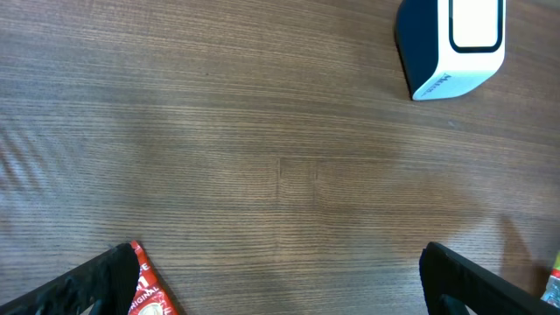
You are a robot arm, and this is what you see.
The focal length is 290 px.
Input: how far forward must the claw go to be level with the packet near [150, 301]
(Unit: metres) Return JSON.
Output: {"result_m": 0.068}
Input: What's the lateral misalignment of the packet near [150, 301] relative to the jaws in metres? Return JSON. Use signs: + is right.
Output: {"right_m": -0.095}
